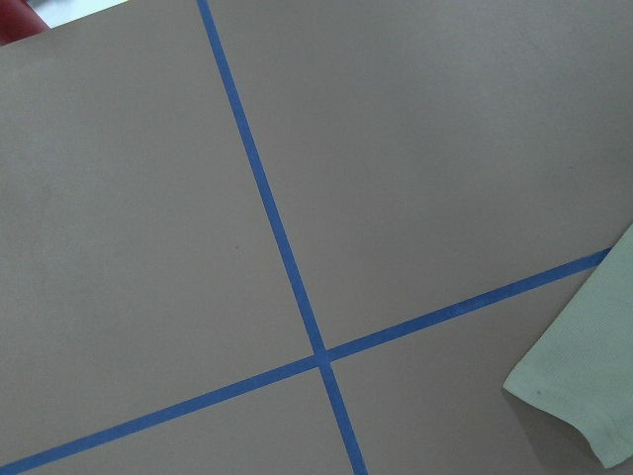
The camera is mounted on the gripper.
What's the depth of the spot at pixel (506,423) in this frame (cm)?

35.4

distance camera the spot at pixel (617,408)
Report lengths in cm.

34.7

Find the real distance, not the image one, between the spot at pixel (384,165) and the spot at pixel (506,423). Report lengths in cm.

23.1

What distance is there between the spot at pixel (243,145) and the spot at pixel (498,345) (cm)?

27.8

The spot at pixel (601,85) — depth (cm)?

41.1

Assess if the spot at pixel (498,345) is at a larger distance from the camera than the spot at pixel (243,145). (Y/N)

N

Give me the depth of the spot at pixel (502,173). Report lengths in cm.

40.0

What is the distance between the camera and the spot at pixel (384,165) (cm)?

40.9

